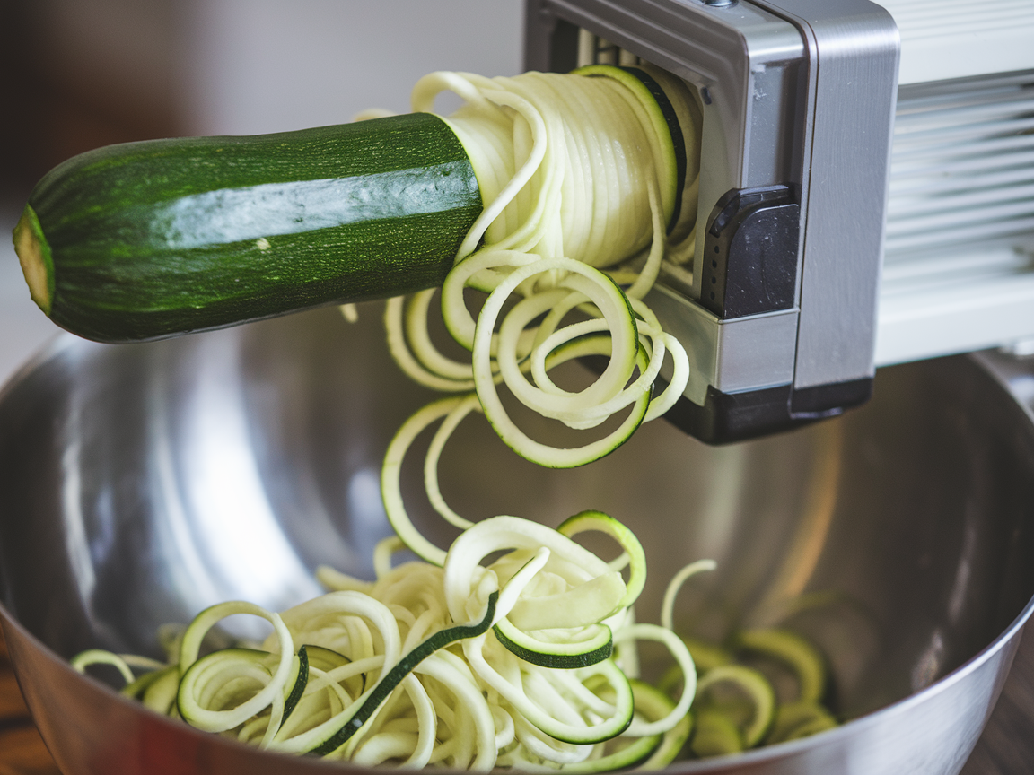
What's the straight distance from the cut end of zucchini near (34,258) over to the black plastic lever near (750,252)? around 199 mm
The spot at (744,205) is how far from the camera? around 434 mm
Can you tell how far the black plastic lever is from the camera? around 437 mm
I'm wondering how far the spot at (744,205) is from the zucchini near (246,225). around 139 mm
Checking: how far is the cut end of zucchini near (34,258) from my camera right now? around 416 mm
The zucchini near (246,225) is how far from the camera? around 419 mm
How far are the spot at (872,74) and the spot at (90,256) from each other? around 223 mm
